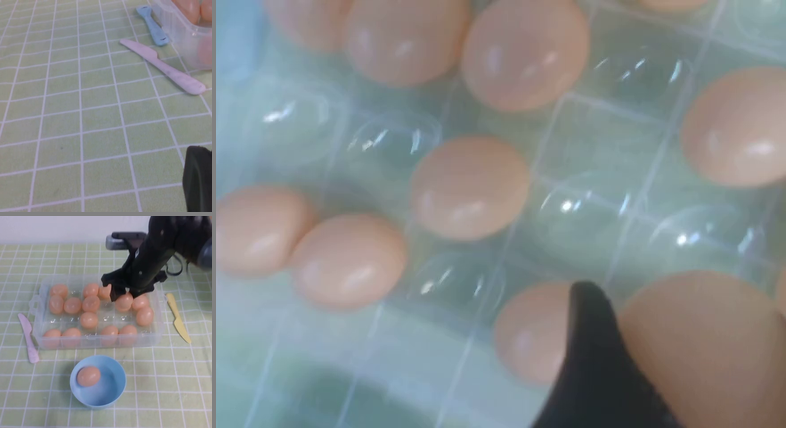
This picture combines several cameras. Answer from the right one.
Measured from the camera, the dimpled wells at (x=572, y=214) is 23cm away.
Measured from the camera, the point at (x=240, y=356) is 29cm away.
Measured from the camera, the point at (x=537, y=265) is 24cm away.
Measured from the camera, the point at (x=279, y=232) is 24cm away.
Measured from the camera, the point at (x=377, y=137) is 25cm away.
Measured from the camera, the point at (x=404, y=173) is 25cm away.
